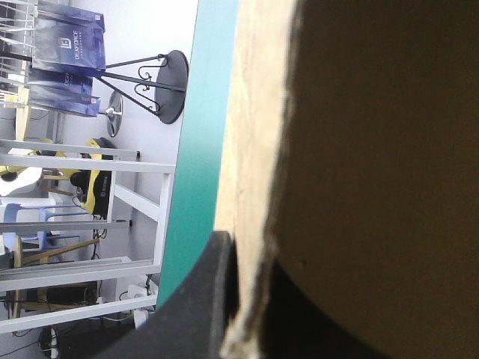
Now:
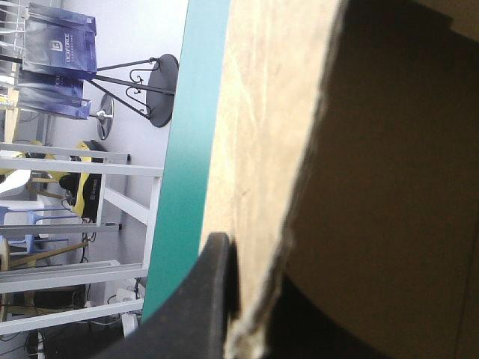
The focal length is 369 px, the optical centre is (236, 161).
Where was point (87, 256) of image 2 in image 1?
[98, 253]
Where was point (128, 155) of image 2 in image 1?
[137, 152]
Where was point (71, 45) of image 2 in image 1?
[80, 43]
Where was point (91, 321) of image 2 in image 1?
[103, 317]
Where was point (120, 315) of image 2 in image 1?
[131, 311]
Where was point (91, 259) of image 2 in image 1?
[102, 256]
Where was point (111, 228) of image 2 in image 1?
[121, 225]
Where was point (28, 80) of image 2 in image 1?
[38, 78]
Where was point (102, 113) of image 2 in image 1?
[111, 110]
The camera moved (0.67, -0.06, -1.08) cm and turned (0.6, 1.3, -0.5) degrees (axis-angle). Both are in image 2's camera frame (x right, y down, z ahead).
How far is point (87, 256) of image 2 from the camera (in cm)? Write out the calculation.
In image 1: (98, 253)
Lens distortion: small
Without the rotation = (98, 253) rotated by (-0.6, -1.3, 0.5) degrees = (87, 257)
Shift in y = 257 - 256 = 1 px, too small to triangulate
Estimated depth ≈ 373.6 cm
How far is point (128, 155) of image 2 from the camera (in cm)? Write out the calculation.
In image 1: (137, 152)
Lens distortion: small
Without the rotation = (137, 152) rotated by (-0.6, -1.3, 0.5) degrees = (128, 155)
Shift in x = 128 - 128 = 0 px, too small to triangulate
Estimated depth ≈ 315.5 cm
